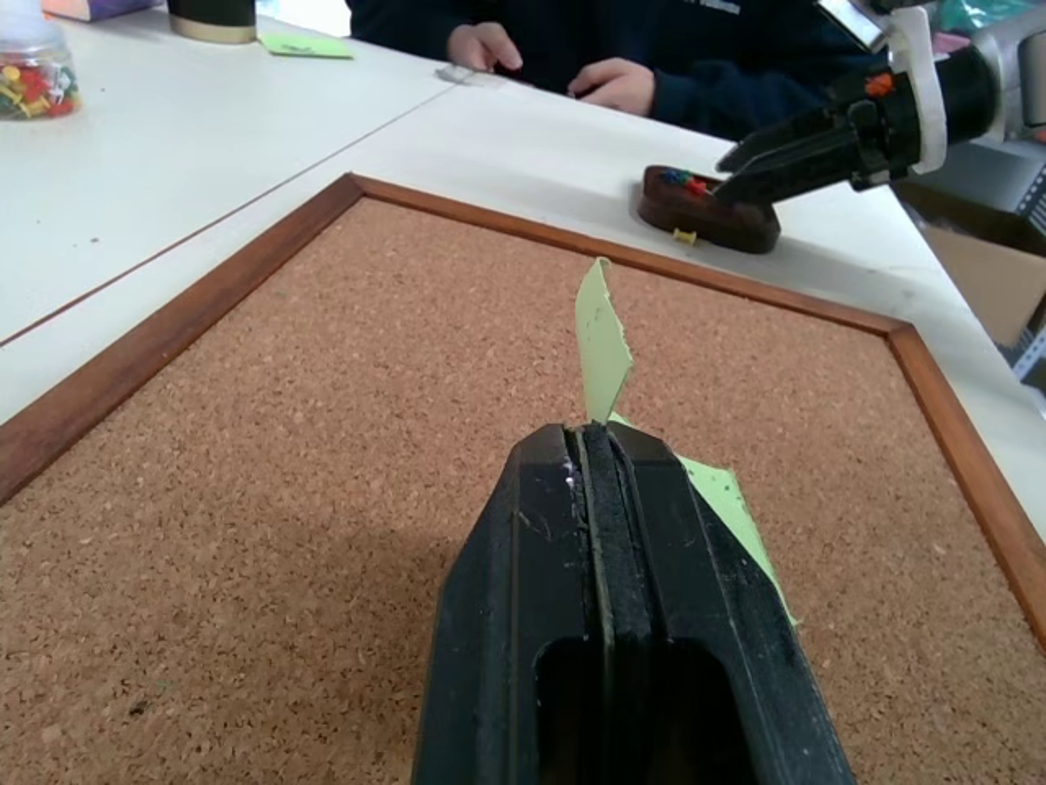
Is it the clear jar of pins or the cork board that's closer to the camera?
The cork board.
